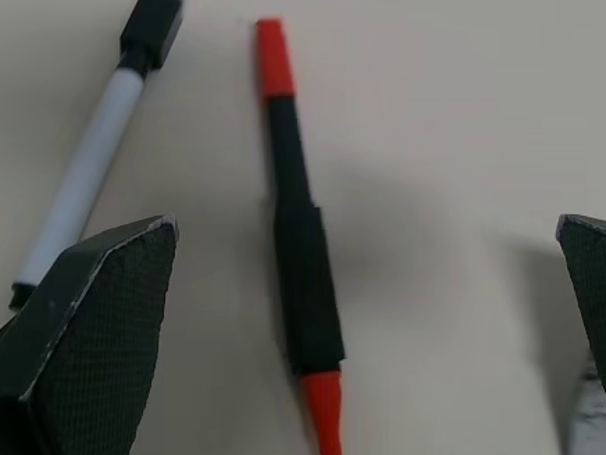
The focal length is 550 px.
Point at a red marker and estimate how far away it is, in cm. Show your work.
Position in the image: (314, 344)
Edge pixels: (276, 266), (327, 258)
Size in the image = √((327 - 276)² + (266 - 258)²) = 52 px
Real size ≈ 1.3 cm
Distance from the camera = focal length · real size / size in the image = 550 · 1.3 / 52 = 13.8 cm
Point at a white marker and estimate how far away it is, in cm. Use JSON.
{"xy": [150, 31], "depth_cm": 16.4}
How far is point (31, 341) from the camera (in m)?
0.060
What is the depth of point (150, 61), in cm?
16.7
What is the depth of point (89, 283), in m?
0.068
